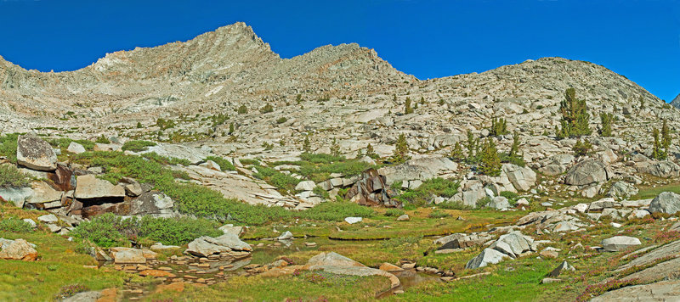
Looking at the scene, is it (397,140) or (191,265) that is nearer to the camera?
(191,265)

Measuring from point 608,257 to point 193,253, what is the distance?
24368 millimetres

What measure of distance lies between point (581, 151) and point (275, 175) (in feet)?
179

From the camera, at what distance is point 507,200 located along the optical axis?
49531 mm

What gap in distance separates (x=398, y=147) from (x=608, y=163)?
36.8 m

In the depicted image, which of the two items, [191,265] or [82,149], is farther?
[82,149]

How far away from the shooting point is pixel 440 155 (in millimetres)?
66938

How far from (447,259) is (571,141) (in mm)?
63174

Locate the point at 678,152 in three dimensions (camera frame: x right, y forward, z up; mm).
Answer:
(61105, 63000, -230)

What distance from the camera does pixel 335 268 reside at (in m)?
20.2

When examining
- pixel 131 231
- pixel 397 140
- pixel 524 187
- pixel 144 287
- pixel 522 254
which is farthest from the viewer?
pixel 397 140

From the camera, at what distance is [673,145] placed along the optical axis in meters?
67.7

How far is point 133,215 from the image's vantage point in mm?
28562

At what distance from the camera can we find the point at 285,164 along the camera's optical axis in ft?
202

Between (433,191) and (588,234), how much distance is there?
100 feet

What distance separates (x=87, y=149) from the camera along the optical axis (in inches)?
1615

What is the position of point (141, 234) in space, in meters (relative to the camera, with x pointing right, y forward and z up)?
(-15.13, 26.62, -6.38)

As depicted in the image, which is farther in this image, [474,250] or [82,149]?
[82,149]

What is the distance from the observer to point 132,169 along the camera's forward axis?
115 ft

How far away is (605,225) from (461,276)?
1595 cm

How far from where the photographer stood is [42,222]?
2450 centimetres

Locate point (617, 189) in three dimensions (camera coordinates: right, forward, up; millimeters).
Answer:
(37971, 47781, -5292)

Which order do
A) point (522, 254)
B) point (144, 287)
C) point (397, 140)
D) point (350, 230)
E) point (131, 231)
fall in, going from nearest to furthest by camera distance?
1. point (144, 287)
2. point (522, 254)
3. point (131, 231)
4. point (350, 230)
5. point (397, 140)
